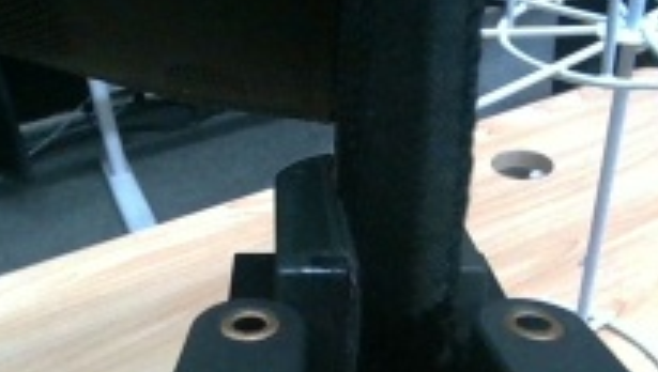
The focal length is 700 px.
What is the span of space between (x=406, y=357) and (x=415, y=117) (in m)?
0.027

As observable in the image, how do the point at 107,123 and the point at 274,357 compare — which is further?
the point at 107,123

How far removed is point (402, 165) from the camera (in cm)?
6.7

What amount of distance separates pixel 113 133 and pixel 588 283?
1.517 m

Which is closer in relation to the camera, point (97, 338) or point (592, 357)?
point (592, 357)

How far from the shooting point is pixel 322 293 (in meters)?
0.079

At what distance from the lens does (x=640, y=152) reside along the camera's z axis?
59.5 centimetres

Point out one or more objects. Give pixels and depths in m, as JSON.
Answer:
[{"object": "rack", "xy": [646, 33], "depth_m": 0.269}, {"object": "brim", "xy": [402, 177], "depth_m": 0.067}]

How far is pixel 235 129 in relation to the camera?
1996mm

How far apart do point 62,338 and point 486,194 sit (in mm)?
330

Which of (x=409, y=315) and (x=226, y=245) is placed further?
(x=226, y=245)

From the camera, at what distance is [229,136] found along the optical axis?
1.971m

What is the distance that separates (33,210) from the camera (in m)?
1.661

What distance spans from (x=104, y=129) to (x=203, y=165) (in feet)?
0.902

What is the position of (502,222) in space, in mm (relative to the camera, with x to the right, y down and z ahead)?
(126, 27, 521)

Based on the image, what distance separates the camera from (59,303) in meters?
0.467

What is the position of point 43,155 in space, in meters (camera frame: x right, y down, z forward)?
(-0.798, -0.085, 1.896)

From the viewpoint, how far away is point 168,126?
203.9 centimetres
